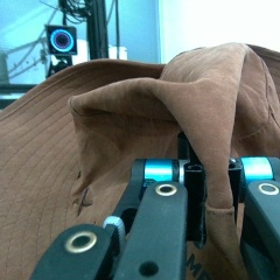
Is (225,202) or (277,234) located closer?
(277,234)

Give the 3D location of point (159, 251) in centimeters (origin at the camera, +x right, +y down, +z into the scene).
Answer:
(0.4, 2.3, 5.3)

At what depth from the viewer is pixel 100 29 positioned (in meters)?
1.397

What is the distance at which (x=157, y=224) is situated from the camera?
0.197 ft

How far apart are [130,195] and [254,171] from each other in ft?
0.141

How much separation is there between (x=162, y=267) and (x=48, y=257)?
0.024m

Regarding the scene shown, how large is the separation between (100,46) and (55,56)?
0.262 metres

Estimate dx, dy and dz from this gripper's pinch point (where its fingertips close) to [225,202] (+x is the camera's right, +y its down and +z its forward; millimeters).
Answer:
(3, 12, -32)

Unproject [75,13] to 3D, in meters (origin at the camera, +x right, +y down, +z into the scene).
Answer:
(-0.325, -0.647, 1.345)

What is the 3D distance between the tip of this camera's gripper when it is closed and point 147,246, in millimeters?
62

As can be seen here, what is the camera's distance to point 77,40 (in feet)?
4.504

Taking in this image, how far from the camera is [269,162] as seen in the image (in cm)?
8.5

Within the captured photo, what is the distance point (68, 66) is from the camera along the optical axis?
4.284 feet

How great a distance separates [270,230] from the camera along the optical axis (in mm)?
56

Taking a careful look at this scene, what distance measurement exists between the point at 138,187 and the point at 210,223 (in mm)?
26

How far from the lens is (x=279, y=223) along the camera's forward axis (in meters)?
0.056

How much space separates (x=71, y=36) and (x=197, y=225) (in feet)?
4.318

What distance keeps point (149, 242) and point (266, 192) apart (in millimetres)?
38

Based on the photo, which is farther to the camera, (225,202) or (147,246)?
(225,202)

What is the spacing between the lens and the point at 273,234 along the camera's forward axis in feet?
0.179

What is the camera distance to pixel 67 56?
128.9 cm

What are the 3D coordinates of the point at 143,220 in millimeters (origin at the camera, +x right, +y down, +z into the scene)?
(1, 20, 62)

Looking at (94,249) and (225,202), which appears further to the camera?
(225,202)
